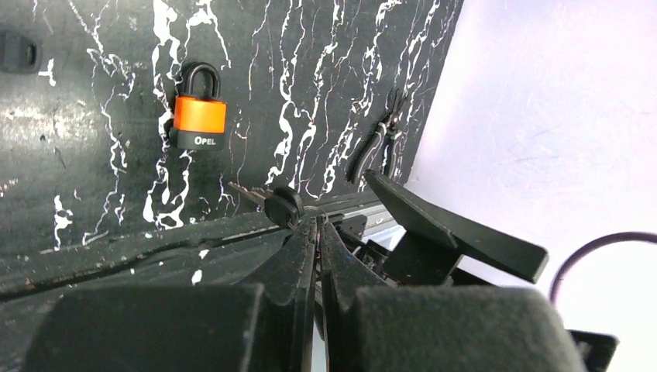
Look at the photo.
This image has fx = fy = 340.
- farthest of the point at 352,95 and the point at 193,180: the point at 352,95
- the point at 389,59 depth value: 49 centimetres
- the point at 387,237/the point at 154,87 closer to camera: the point at 154,87
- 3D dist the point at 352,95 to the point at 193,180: 24 centimetres
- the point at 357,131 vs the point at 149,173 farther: the point at 357,131
